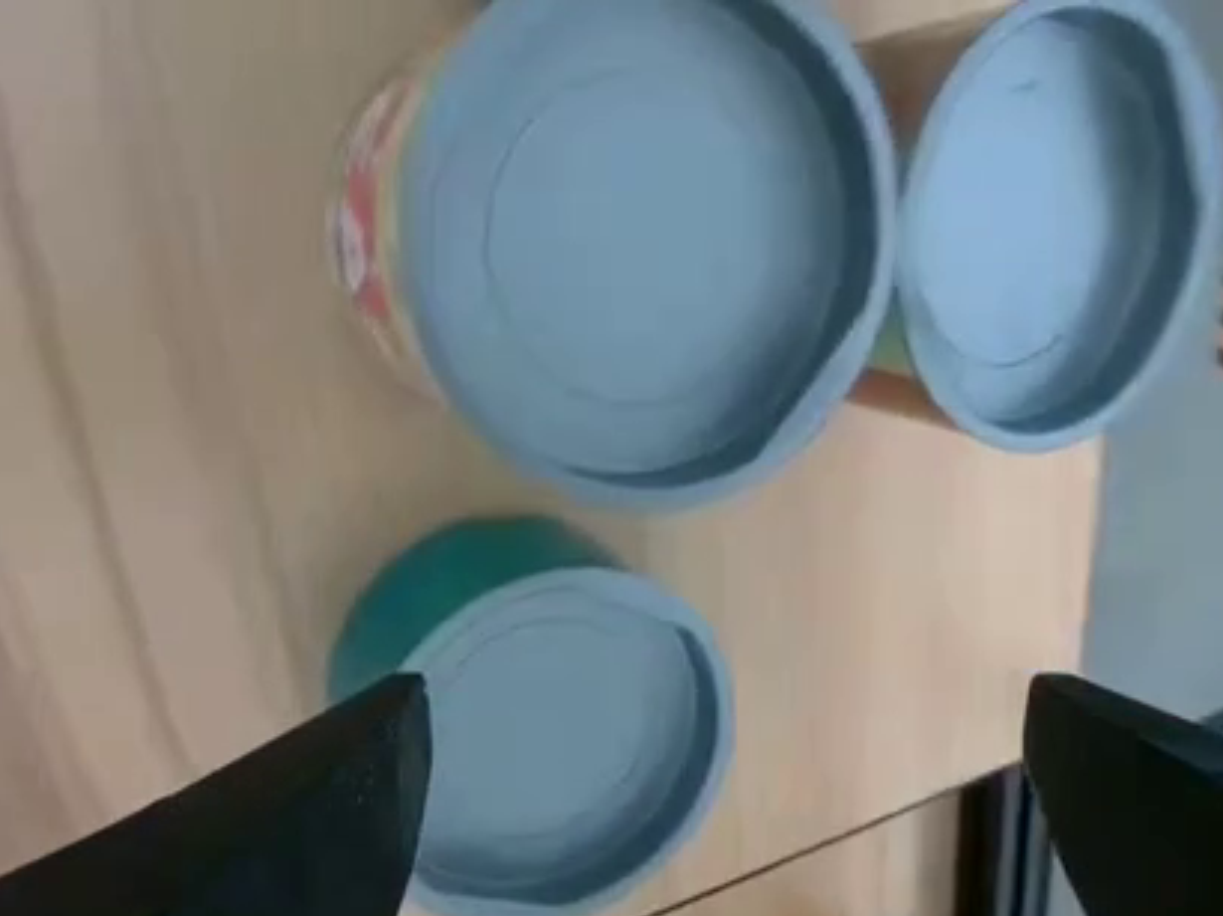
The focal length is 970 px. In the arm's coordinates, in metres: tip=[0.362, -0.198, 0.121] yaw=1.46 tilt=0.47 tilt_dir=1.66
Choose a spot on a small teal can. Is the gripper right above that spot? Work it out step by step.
Small teal can: at (562, 654)
Going straight down, the gripper lands at: (578, 582)
Gap right in the picture: about -0.002 m
Gap up in the picture: about -0.012 m
Picture right, in the arm's axes = (cos(yaw), sin(yaw)) = (cos(1.46), sin(1.46)) = (0.111, 0.994)
Picture up, in the arm's axes = (-sin(yaw), cos(yaw)) = (-0.994, 0.111)
Move = gap right * picture right + gap up * picture up = -0.002 * (0.111, 0.994) + (-0.012) * (-0.994, 0.111) = (0.012, -0.003) m
New position = tip + move = (0.362, -0.198) + (0.012, -0.003) = (0.374, -0.201) m
Length of the move = sqrt(0.012^2 + (-0.003)^2) = 0.012 m
Lined up (within 0.02 m)? 0.012 < 0.02, so yes
